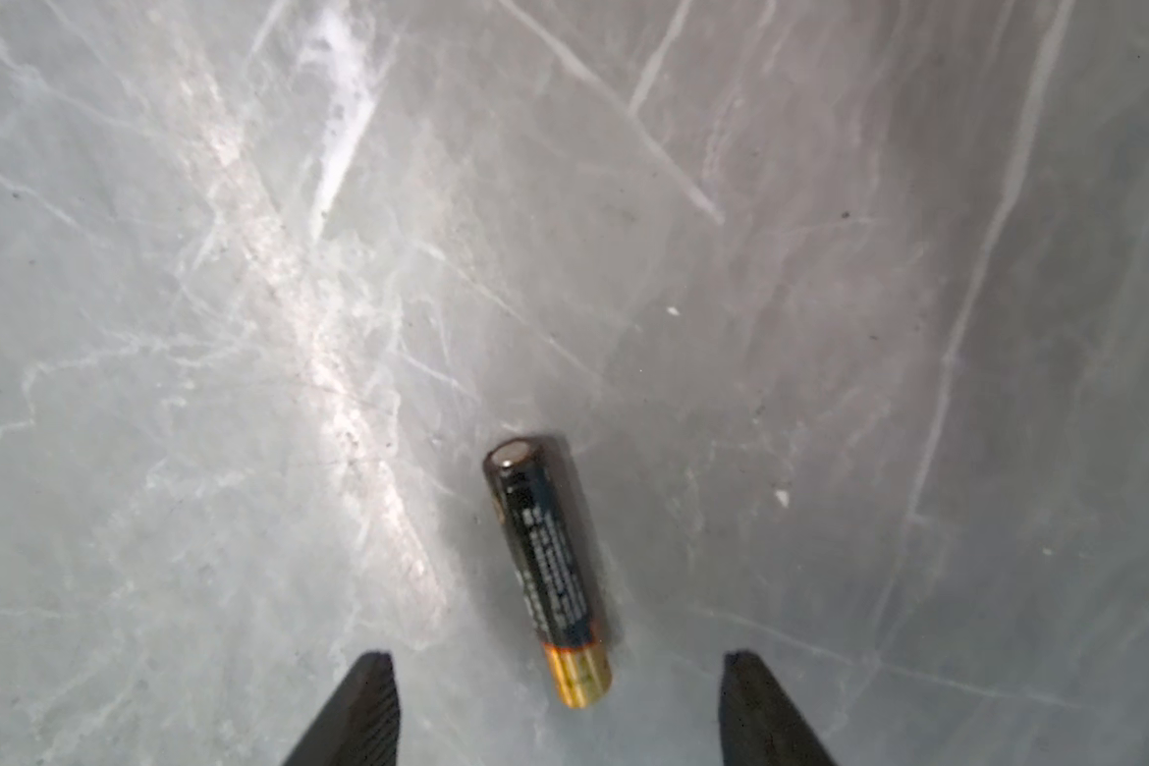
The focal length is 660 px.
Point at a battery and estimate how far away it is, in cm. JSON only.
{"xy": [523, 489], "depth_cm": 10.5}
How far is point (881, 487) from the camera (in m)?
0.112
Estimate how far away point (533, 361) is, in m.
0.108
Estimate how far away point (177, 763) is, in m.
0.128
